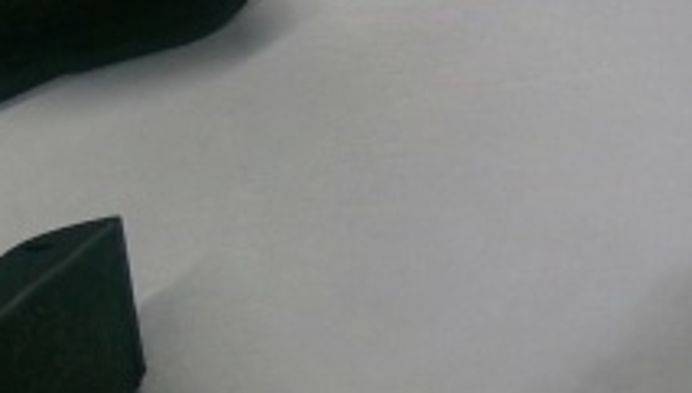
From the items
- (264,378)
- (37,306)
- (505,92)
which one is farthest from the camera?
(505,92)

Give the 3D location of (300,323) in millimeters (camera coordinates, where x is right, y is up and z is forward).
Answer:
(-6, -18, 102)

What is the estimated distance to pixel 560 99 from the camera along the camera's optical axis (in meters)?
0.119

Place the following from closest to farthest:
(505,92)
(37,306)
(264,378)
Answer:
1. (37,306)
2. (264,378)
3. (505,92)

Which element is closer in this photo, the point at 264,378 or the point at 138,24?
the point at 264,378

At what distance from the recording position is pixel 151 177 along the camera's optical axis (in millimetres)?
116

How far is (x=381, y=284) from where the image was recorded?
0.104 m

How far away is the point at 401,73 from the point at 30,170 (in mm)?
62

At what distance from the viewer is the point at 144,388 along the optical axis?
0.324 feet

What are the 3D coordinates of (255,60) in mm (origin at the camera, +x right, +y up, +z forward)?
(-15, 23, 126)

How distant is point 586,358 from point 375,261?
0.112 feet

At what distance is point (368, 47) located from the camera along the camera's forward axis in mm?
127

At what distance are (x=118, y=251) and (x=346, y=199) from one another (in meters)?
0.037

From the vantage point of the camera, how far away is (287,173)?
0.115m

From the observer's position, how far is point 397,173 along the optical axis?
4.47 inches

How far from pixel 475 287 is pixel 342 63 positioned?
4.7 cm

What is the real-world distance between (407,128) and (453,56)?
0.017m

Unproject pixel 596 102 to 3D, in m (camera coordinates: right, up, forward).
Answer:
(0.043, 0.016, 0.118)

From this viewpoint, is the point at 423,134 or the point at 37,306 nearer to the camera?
the point at 37,306

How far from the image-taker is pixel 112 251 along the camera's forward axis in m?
0.085

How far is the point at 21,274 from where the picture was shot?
76mm

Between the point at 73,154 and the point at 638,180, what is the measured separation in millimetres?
91
